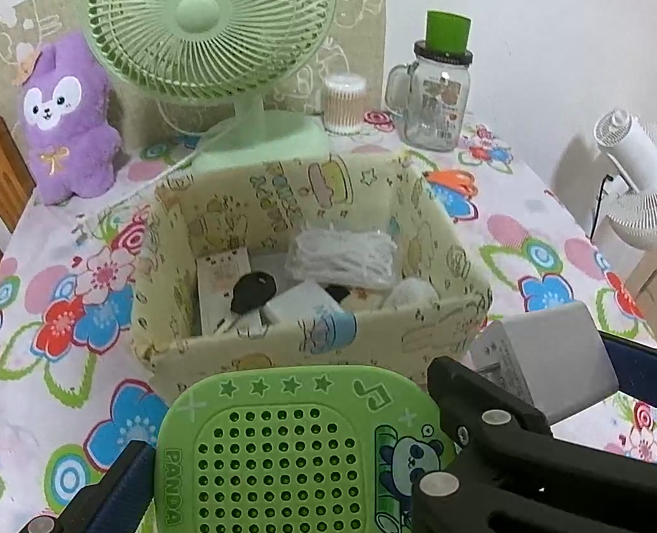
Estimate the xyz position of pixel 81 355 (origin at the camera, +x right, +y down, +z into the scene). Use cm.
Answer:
(-21.1, 6.8, 27.9)

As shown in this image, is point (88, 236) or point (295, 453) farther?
point (88, 236)

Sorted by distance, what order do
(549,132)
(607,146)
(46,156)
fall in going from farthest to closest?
1. (549,132)
2. (607,146)
3. (46,156)

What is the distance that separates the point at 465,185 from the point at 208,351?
376 millimetres

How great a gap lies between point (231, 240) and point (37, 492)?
261mm

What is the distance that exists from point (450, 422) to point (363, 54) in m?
0.555

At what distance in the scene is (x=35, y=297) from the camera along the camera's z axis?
1.067ft

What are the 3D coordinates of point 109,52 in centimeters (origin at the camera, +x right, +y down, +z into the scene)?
(-18.8, -20.5, 27.5)

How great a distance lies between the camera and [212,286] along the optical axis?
294 millimetres

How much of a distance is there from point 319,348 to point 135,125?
1.590 feet

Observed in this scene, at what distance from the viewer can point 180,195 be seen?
0.921 ft

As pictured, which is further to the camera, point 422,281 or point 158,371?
point 422,281

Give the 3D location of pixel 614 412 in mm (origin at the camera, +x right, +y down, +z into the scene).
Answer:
(247, 109, 250)

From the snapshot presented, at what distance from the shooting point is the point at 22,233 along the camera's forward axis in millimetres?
400

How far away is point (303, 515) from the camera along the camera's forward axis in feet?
0.299

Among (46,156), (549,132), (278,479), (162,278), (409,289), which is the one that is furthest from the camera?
(549,132)

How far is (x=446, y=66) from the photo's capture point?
409 mm

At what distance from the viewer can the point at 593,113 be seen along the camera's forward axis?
26.00 inches

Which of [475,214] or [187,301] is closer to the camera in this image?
[187,301]

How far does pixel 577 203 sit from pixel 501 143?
51.1 centimetres

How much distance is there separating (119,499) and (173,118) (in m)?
0.549

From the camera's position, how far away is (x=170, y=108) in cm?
50.0

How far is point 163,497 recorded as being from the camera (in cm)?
9.0
